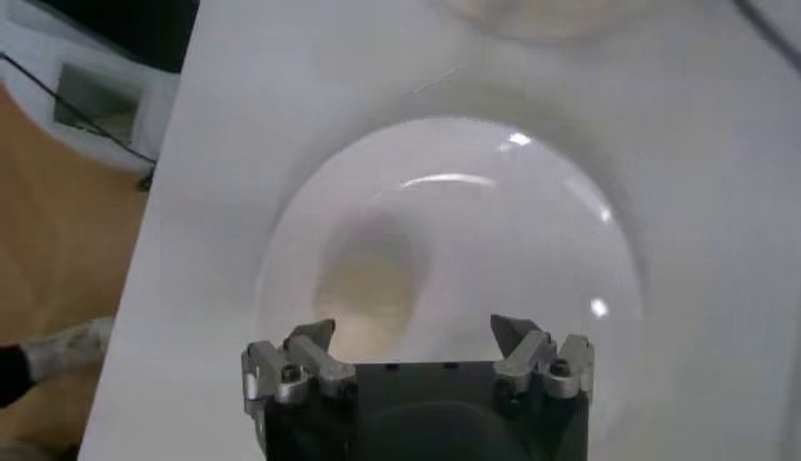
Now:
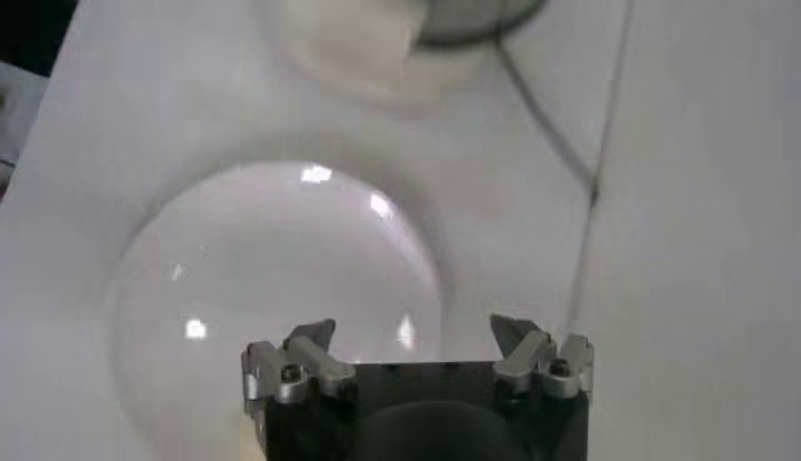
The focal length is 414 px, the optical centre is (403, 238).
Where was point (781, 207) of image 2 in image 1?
out of view
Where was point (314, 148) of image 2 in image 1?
[470, 102]
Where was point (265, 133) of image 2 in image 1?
[413, 88]
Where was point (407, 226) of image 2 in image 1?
[593, 189]
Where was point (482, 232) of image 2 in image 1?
[685, 194]
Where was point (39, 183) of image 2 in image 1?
[185, 164]
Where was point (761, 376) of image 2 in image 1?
out of view
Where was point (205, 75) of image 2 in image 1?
[343, 28]
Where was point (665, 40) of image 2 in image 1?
out of view
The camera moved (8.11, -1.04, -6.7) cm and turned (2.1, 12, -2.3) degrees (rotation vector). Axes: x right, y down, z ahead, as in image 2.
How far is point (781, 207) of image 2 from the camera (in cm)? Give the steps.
Same point in image 1: out of view, so can't triangulate
Estimated depth ≈ 31.4 cm
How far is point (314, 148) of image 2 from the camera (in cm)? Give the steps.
Same point in image 1: (470, 102)
Lens distortion: small
Without the rotation = (470, 102) rotated by (-2.1, -12, 2.3) degrees = (387, 121)
Parallax in x = 387 − 314 = 73 px
Pixels from centre = 387 − 403 = -16 px
Depth = (focal length × move right − pixels from centre × move ahead) ÷ parallax = (414 × 8.11 − (-16) × (-6.7)) ÷ 73 = (3357.54 − 107.2) ÷ 73 = 3250.34 ÷ 73 = 44.5 cm
